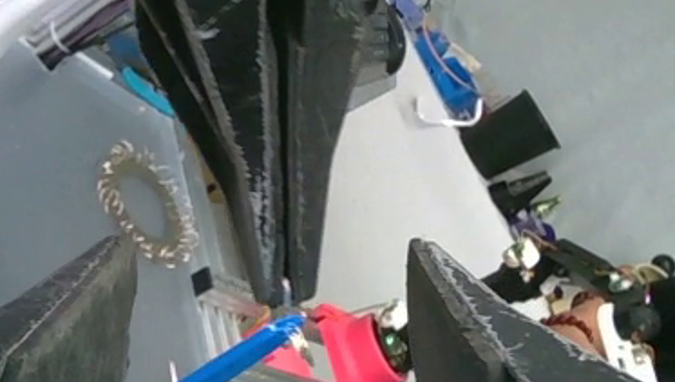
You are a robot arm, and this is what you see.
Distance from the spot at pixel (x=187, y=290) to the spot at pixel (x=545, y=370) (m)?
approximately 0.876 metres
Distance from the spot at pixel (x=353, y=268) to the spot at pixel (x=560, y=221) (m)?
approximately 0.770 metres
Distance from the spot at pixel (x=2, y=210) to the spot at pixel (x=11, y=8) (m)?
approximately 0.277 metres
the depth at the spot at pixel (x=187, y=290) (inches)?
approximately 36.7 inches
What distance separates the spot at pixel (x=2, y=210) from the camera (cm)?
approximately 70.8 centimetres
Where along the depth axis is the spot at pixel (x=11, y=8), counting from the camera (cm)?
approximately 48.7 centimetres
